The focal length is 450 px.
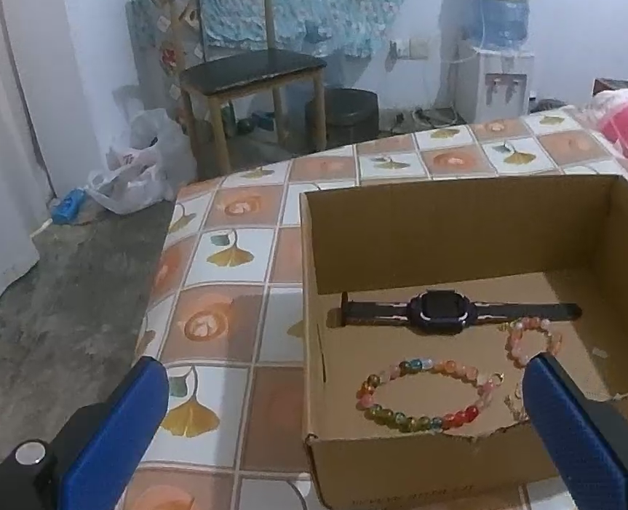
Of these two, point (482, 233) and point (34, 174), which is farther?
point (34, 174)

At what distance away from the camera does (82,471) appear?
0.225 feet

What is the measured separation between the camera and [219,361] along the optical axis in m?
0.366

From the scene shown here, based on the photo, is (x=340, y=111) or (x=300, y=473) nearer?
(x=300, y=473)

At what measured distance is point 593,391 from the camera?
29.7cm

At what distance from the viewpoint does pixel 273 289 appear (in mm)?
434

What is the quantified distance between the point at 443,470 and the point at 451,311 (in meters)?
0.177

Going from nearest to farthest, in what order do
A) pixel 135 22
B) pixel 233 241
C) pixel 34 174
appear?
pixel 233 241 < pixel 34 174 < pixel 135 22

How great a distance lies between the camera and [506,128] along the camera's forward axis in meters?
0.663

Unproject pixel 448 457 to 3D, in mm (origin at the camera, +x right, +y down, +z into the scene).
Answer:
(66, 103, 202)

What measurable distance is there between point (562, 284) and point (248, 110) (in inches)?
68.06

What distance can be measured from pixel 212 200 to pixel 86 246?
965 millimetres

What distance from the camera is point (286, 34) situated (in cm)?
171.1

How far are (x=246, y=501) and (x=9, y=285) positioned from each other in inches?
51.98

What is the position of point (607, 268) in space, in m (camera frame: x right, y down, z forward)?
(0.292, 0.016, 0.378)

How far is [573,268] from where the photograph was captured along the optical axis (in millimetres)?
409

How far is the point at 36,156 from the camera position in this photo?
1.434 meters

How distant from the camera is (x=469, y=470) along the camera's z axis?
0.219 metres

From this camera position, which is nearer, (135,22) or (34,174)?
(34,174)

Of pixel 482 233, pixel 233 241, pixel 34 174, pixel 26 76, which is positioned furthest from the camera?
pixel 34 174

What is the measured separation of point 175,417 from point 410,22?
185.6 cm

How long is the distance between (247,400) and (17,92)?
1533 mm

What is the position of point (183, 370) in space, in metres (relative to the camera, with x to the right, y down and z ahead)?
(-0.112, 0.098, 0.362)
